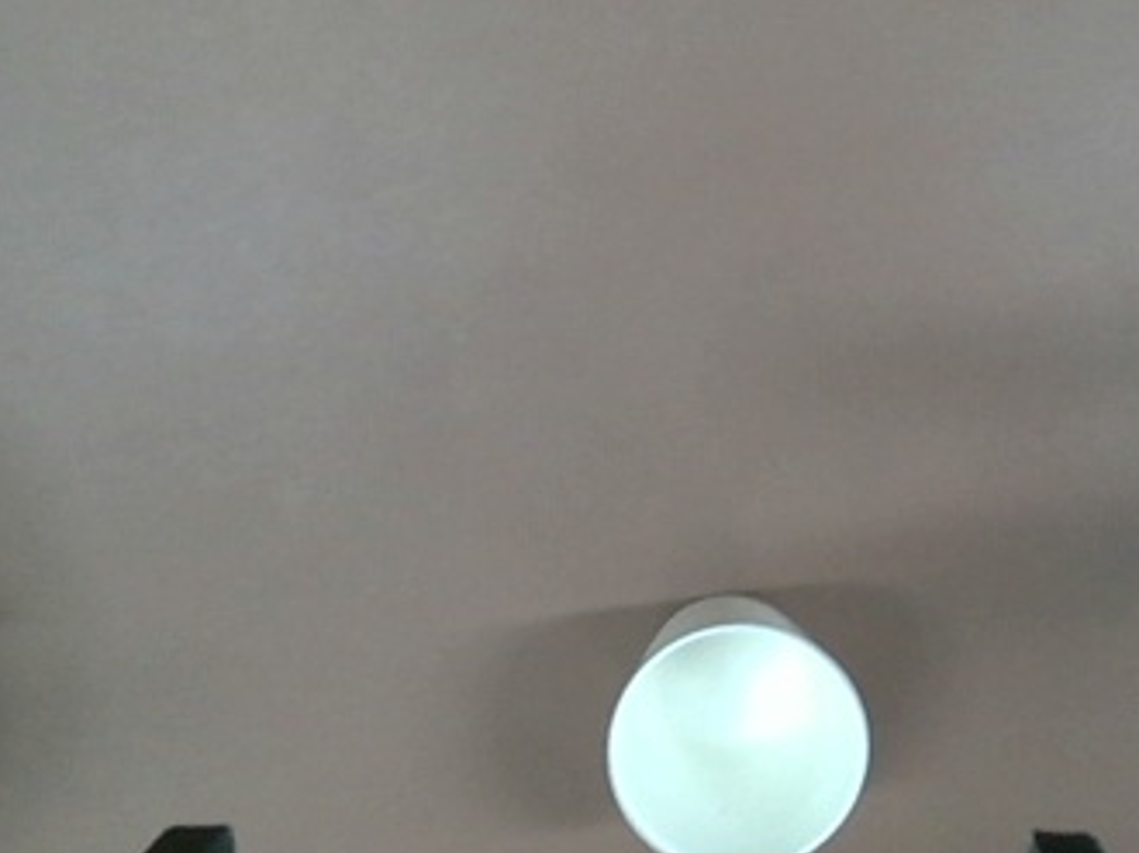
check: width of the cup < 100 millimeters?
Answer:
Yep
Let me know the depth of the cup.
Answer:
421 millimeters
